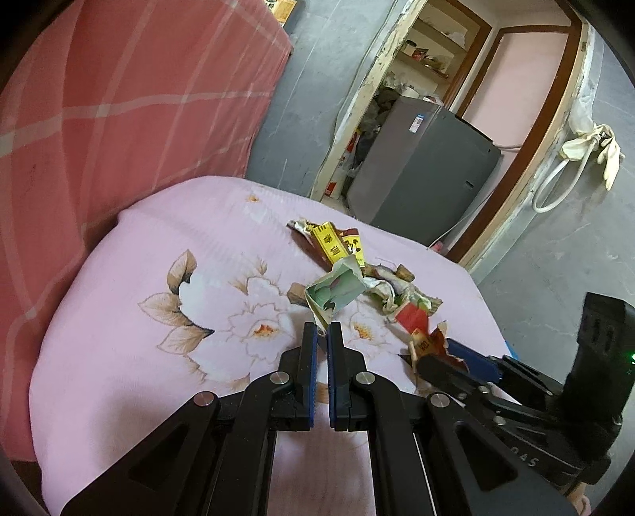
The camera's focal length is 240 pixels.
Relative to the camera, the point at column 120, row 270 sits at a depth of 122 millimeters.
Measured in 3D, the distance from the point at column 120, row 270 to the point at column 241, row 187 is 163 millimeters.
The estimated depth of the point at column 465, row 309 from the camera is 259 millimeters.
Looking through the camera, the point at column 452, row 258 is about 998 millimeters away.
